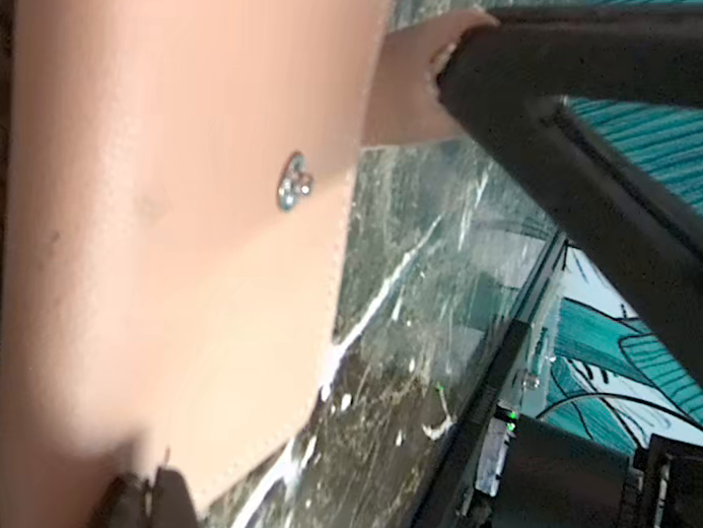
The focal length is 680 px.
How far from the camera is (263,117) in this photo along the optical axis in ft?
0.305

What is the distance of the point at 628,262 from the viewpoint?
0.422 ft

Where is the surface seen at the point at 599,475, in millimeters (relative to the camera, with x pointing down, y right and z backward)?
(88, 108, -396)

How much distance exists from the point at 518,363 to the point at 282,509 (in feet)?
0.998

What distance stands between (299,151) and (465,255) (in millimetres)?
230

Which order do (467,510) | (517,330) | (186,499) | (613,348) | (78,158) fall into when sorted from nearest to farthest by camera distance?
(78,158) < (186,499) < (467,510) < (517,330) < (613,348)

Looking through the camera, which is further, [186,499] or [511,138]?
[511,138]

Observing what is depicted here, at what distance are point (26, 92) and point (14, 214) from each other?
0.043 ft

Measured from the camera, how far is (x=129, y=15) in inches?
2.52

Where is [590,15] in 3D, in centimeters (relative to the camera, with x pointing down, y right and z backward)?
(-3.9, 3.8, -12.4)

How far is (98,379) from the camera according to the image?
3.12 inches

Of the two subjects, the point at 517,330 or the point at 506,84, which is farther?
the point at 517,330

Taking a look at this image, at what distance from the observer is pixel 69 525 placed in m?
0.084

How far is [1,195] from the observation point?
0.251 ft

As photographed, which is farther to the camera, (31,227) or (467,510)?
(467,510)

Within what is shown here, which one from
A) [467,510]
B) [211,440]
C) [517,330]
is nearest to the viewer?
[211,440]

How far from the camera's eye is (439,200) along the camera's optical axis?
27.2 cm

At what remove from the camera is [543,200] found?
0.131 metres

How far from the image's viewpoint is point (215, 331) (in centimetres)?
10.1

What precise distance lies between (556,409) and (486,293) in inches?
15.38

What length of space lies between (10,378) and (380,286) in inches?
6.34

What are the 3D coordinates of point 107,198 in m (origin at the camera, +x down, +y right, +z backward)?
(-0.006, -0.026, -0.070)

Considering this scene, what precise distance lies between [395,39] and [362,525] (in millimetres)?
182
